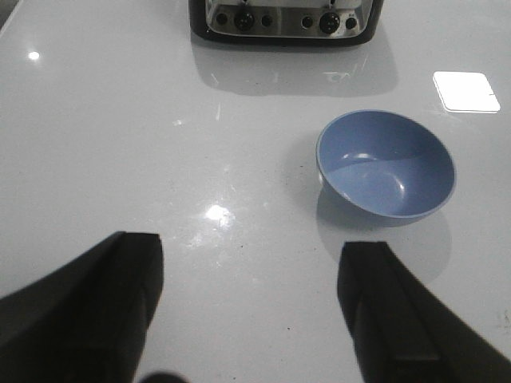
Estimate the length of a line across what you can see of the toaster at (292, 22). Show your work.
Physical size ≈ 25.9 cm
Edges: (190, 22), (377, 22)
Size in pixels = 377 - 190 = 187 px
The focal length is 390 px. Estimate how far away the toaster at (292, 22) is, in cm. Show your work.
Depth = focal length × physical size / size in pixels = 390 × 25.9 / 187 = 54.0 cm
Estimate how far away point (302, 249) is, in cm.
38.4
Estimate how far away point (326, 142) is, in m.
0.412
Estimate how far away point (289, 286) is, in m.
0.361
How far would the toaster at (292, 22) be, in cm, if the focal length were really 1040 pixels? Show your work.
Depth = focal length × physical size / size in pixels = 1040 × 25.9 / 187 = 144.0 cm
